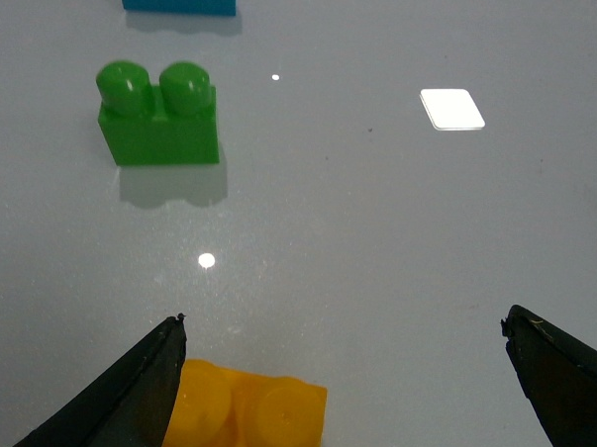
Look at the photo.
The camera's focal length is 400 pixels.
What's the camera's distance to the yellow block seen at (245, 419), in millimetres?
The z-distance from the camera to the yellow block seen at (245, 419) is 128 millimetres.

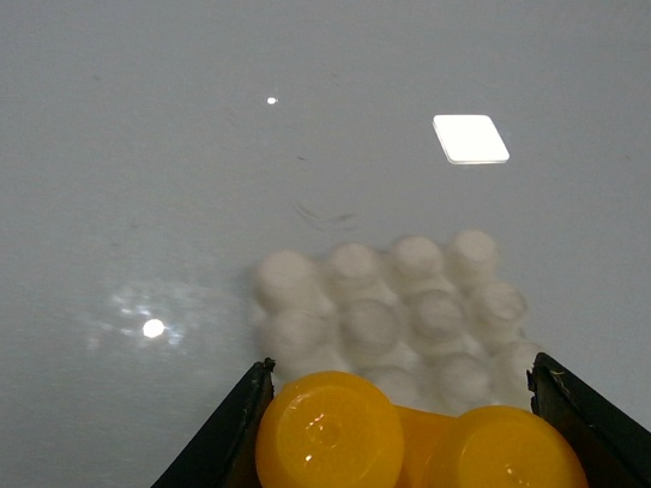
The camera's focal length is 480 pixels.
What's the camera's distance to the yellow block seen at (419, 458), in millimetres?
The z-distance from the camera to the yellow block seen at (419, 458) is 82 millimetres.

